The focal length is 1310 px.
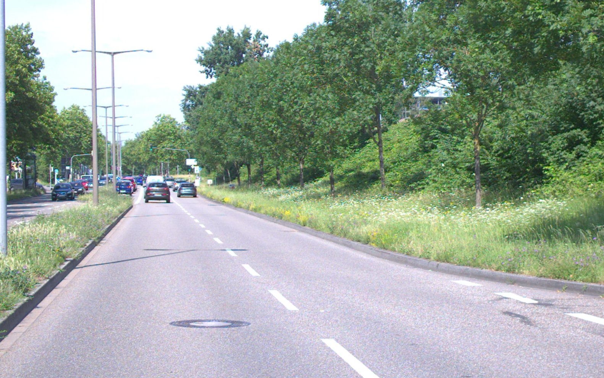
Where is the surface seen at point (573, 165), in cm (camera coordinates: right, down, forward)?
(772, -67, 3725)

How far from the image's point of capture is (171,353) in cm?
1118

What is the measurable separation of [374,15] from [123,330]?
123 ft

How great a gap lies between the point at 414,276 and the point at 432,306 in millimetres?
5131

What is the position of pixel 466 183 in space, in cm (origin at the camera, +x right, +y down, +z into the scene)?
(591, -20, 4692)

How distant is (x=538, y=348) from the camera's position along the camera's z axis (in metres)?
11.8

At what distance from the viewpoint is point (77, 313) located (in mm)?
14465

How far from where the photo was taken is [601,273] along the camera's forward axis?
18.5 meters

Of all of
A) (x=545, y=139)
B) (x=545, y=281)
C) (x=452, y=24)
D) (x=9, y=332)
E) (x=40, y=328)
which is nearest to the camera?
(x=9, y=332)

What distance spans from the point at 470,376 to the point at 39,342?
13.6ft

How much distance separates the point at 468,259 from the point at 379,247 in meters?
6.55

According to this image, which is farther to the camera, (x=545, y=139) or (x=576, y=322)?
(x=545, y=139)

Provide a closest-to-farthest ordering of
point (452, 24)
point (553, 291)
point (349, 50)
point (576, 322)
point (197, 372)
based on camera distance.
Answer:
point (197, 372)
point (576, 322)
point (553, 291)
point (452, 24)
point (349, 50)

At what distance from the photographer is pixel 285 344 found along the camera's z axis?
11868 mm

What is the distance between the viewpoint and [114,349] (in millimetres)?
11414

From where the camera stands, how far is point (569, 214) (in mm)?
29405

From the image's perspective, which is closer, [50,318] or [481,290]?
[50,318]

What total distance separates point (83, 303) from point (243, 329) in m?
3.25

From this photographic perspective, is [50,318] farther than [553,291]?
No

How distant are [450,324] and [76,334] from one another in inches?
154

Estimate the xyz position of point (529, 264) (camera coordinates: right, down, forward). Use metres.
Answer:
(3.55, 1.18, 20.43)

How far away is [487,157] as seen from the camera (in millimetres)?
45589

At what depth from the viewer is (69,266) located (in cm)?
1997
